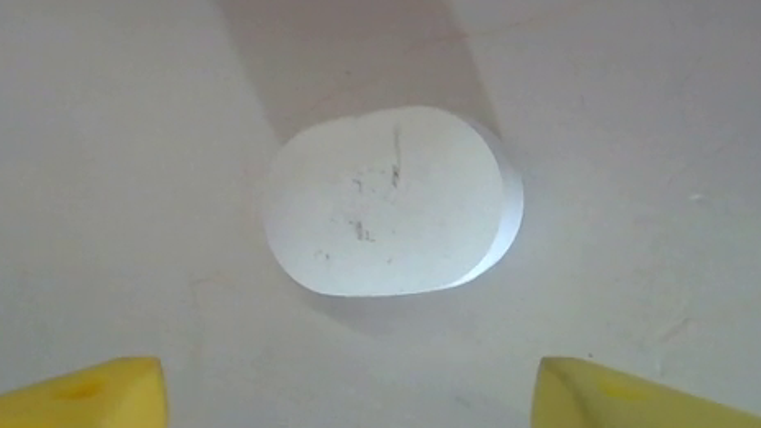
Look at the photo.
### Are my fingertips within 9.9 cm of the white case located at [391, 202]?
A: Yes B: No
A

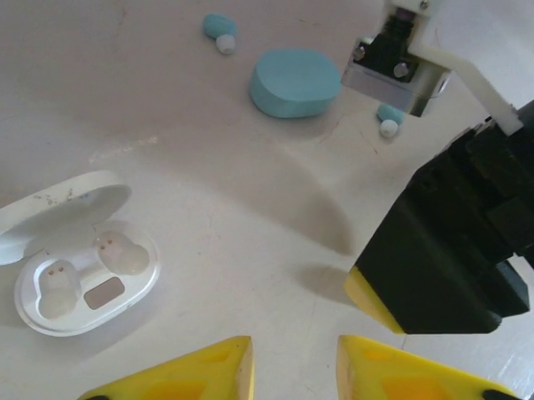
### Are my fingertips within 8.8 cm of the blue case located at [296, 81]?
A: Yes B: No
B

